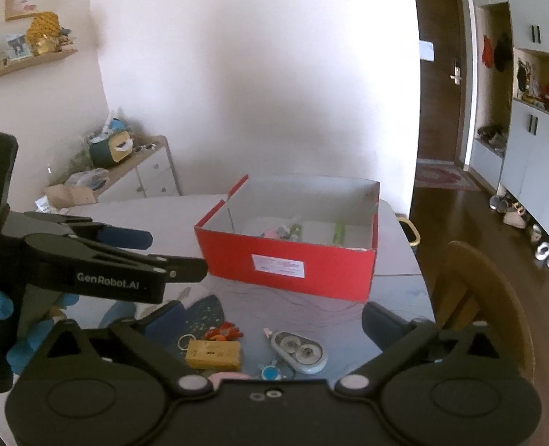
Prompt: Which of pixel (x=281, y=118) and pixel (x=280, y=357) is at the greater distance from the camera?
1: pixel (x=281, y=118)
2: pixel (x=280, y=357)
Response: 1: pixel (x=281, y=118)

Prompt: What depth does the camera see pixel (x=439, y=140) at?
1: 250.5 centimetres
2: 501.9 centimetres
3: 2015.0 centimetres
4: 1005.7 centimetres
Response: 1: 250.5 centimetres

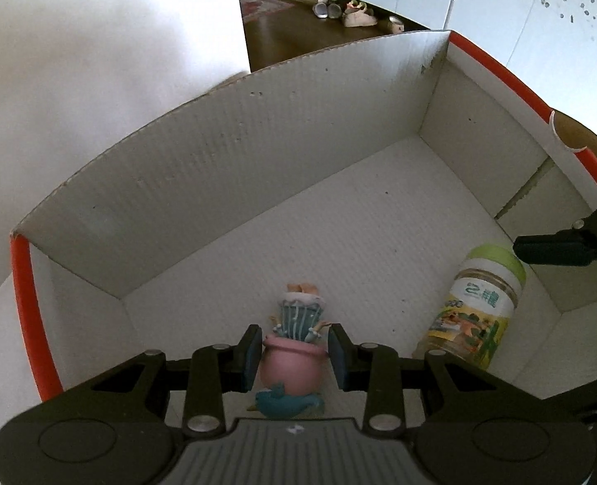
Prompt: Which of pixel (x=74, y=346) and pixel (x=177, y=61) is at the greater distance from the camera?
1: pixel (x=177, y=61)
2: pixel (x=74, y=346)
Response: 1: pixel (x=177, y=61)

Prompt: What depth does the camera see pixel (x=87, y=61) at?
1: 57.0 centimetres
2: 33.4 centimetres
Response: 1: 57.0 centimetres

